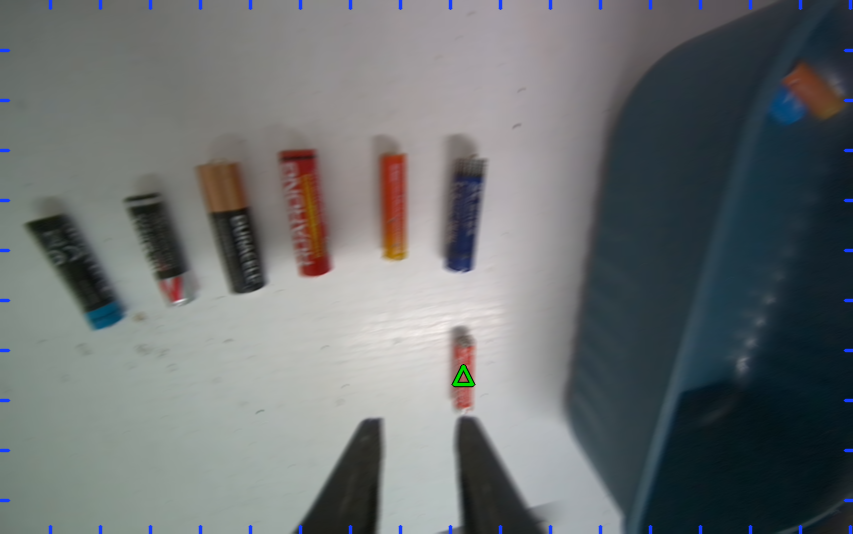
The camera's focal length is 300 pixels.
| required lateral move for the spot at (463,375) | right |
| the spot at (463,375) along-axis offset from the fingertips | 56 mm |
